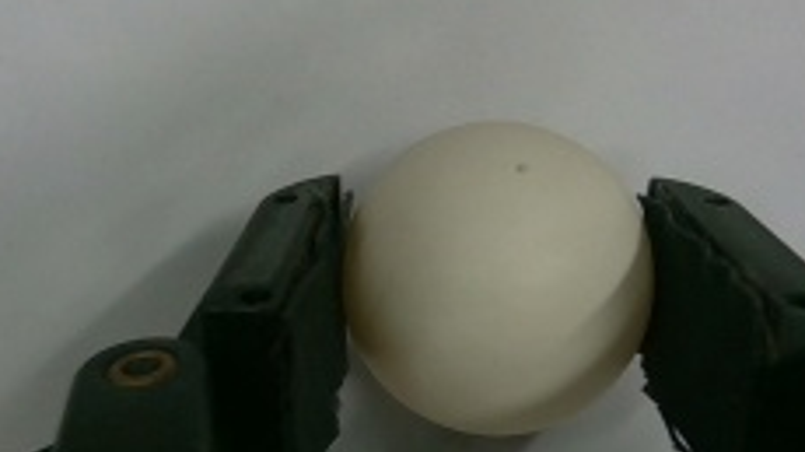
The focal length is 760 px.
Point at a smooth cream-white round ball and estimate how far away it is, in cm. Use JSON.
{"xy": [498, 247], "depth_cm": 7.4}
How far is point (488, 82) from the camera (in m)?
0.129
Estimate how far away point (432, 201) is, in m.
0.077
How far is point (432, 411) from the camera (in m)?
0.086
